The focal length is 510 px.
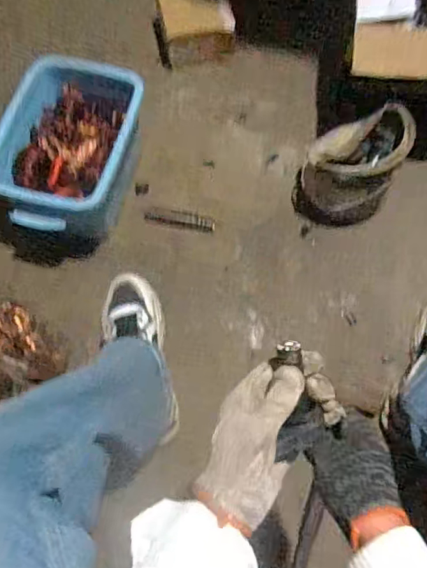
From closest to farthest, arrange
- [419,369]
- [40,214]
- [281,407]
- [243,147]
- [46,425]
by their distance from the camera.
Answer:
[281,407] < [46,425] < [419,369] < [40,214] < [243,147]

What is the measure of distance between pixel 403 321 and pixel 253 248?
28.3cm

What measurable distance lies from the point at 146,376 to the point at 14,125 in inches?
18.25

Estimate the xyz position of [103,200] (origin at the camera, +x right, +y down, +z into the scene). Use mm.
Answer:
(-169, -129, 788)

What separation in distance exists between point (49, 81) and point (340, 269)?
580 mm

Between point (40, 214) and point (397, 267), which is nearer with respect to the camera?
point (40, 214)

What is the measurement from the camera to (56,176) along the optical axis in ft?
2.74

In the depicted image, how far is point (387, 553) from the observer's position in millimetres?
362

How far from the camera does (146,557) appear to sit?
0.38 meters

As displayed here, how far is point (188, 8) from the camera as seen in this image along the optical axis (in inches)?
38.77

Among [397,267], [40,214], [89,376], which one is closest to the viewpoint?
[89,376]

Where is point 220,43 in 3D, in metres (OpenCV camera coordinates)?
(0.013, -0.466, 0.986)

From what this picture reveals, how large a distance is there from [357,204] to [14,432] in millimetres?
632

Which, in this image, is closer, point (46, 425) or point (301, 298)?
point (46, 425)

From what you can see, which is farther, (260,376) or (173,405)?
(173,405)

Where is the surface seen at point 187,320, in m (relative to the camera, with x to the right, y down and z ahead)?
(-0.043, 0.062, 0.853)

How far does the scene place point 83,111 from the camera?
34.79 inches

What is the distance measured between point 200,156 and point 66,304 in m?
0.37

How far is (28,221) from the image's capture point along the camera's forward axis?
79.6 cm

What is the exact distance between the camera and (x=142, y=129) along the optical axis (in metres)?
0.98

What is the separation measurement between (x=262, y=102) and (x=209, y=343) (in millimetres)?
496

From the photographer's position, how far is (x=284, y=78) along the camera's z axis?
0.99 meters

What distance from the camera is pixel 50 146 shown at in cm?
85.2
